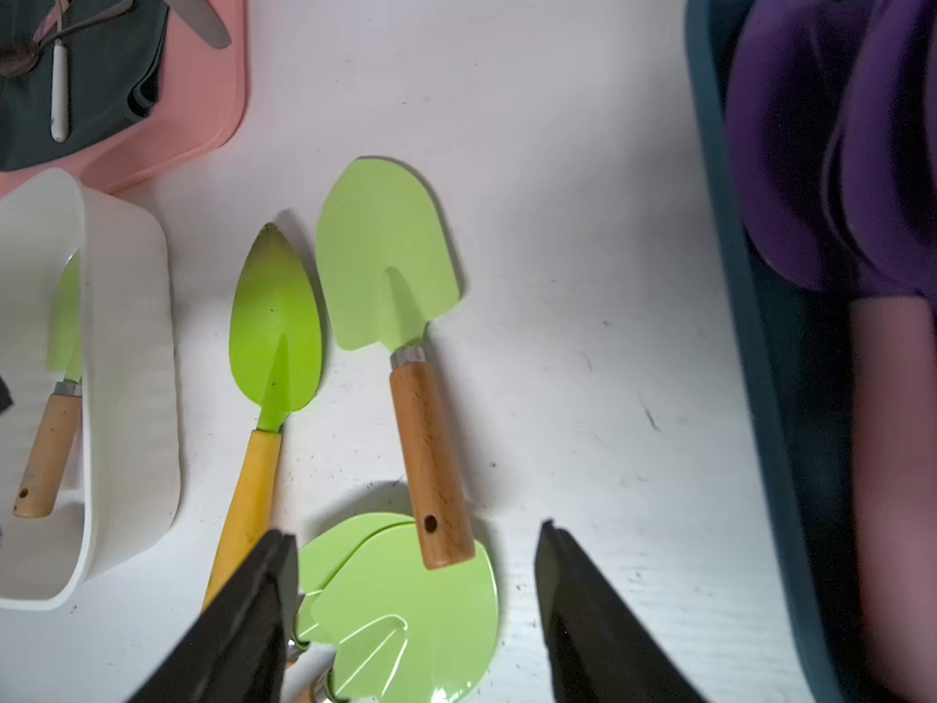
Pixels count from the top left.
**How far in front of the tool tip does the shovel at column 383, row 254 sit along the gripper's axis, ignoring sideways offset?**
About 167 millimetres

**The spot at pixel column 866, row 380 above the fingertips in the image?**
Yes

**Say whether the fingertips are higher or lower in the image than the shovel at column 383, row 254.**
Lower

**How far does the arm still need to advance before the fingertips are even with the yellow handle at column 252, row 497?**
About 115 millimetres

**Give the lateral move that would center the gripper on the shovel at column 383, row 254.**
Left 15 millimetres

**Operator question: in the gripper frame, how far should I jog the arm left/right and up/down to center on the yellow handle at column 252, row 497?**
Left 88 millimetres, then down 120 millimetres

